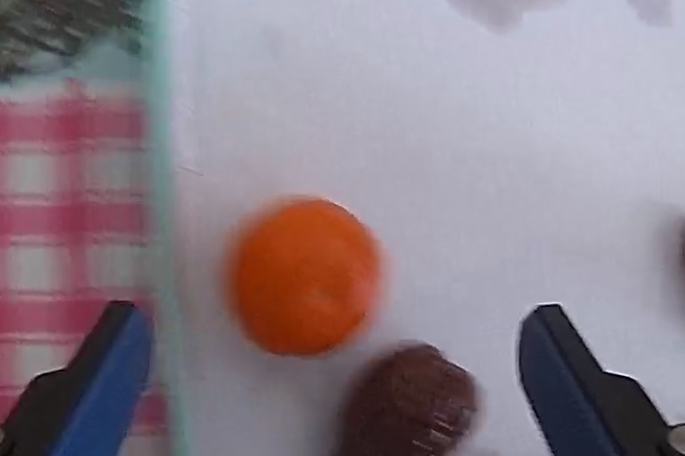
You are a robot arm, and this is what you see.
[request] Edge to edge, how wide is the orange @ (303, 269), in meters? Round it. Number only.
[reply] 0.04
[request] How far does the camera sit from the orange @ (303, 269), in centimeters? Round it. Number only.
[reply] 14
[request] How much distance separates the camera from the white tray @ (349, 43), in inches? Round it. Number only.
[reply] 8
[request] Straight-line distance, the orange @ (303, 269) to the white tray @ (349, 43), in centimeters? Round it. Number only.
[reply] 8
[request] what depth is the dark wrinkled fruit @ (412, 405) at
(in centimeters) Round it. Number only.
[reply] 14
